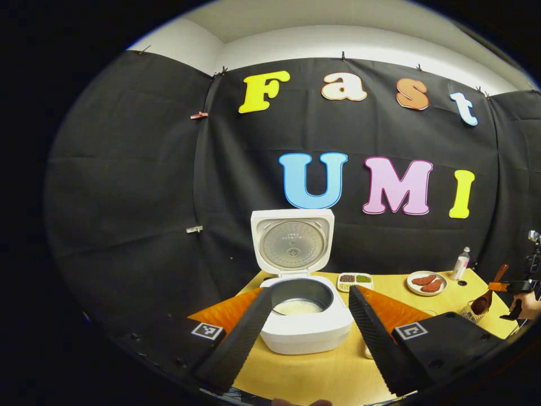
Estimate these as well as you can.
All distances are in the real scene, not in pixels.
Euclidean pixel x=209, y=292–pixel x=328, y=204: 37.3 in
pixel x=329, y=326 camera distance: 10.8 in
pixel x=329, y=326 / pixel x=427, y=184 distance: 32.0 in
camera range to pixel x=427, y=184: 24.0 in
